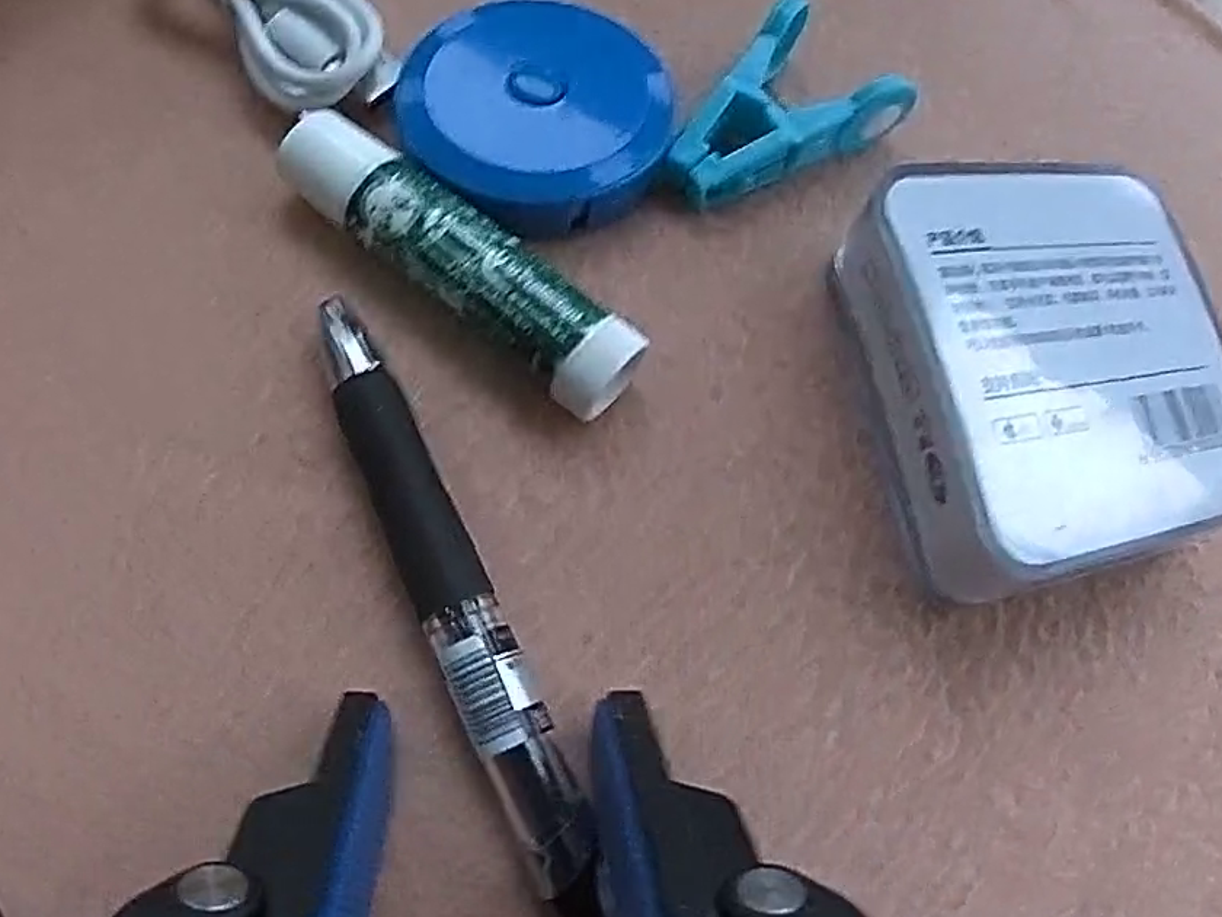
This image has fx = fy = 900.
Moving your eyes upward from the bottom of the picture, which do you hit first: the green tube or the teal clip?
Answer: the green tube
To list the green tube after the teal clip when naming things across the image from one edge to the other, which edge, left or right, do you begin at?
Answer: right
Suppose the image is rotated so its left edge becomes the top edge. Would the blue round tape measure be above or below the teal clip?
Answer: above
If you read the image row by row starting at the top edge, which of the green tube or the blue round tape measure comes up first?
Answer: the blue round tape measure
